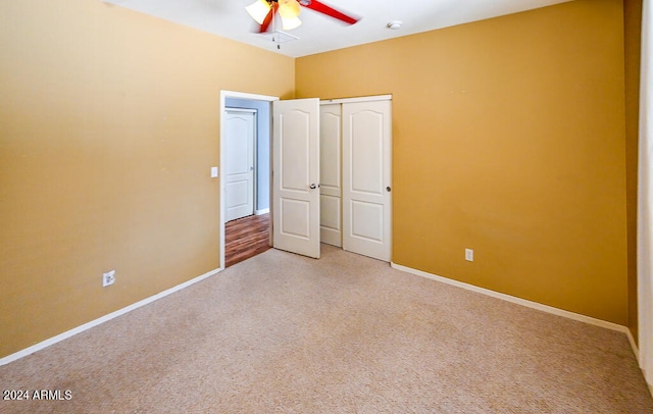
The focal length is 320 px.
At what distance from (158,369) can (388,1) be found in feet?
10.8

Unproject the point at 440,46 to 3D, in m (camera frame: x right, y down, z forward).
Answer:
(1.19, -1.67, 3.33)

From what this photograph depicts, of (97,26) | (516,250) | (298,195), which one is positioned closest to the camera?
(97,26)

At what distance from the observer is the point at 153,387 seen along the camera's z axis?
77.5 inches

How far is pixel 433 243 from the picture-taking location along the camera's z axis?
3.58m

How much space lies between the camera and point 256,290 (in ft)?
10.9

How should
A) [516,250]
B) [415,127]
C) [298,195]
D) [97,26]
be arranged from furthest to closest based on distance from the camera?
[298,195], [415,127], [516,250], [97,26]

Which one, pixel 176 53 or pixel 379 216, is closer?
pixel 176 53

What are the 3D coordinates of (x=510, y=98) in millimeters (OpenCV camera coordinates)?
(1698, -1002, 2949)

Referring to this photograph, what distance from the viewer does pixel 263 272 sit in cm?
378

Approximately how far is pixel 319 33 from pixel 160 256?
2.87m

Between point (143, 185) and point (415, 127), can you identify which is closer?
point (143, 185)

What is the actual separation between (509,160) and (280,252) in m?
2.99

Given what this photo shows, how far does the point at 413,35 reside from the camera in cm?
350

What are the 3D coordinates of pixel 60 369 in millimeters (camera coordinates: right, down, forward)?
(-1777, 1088, 2139)

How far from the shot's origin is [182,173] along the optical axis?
131 inches

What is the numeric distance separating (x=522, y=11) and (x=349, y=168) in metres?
2.37

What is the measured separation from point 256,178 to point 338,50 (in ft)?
11.0

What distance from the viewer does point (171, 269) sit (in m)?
3.30

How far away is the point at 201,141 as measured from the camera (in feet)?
11.4

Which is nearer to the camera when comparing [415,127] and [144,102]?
[144,102]

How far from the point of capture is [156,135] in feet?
10.0

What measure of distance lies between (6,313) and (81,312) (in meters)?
0.46
